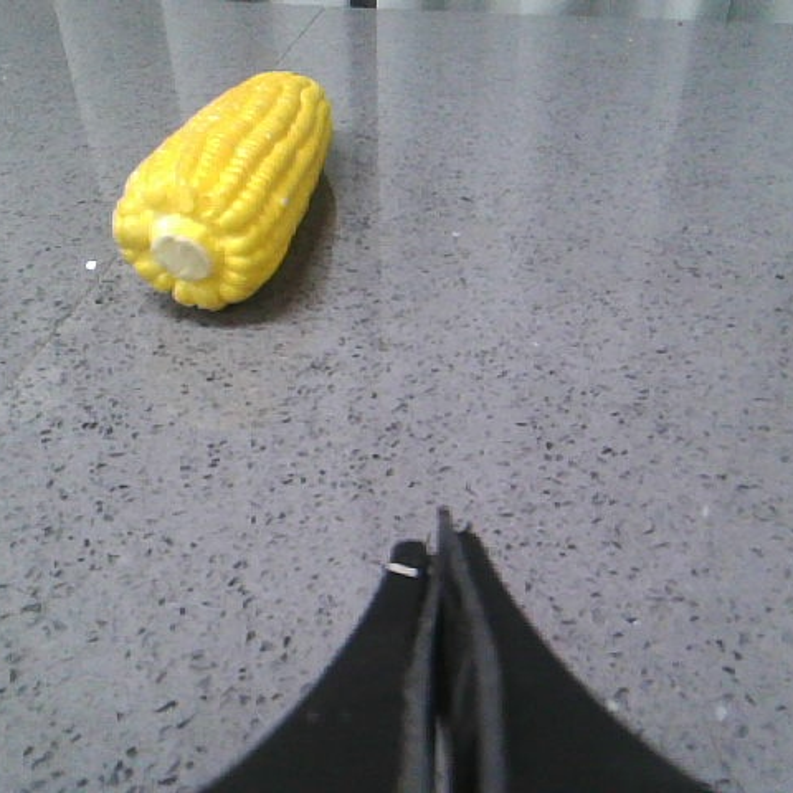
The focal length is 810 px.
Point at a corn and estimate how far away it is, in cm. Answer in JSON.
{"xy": [230, 185], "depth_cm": 24.1}
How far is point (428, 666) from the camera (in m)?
0.081
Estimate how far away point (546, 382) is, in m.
0.236
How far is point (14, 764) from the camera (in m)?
0.142
